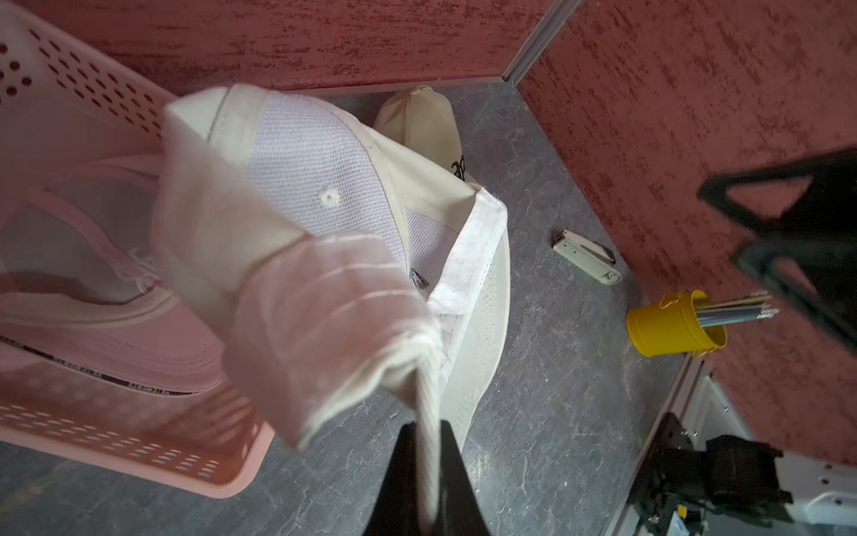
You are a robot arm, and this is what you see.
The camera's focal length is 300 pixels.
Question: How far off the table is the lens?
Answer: The camera is at 14.1 inches.

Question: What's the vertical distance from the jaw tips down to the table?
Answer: I'd estimate 10.3 inches.

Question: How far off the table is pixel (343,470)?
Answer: Its height is 0.0 inches.

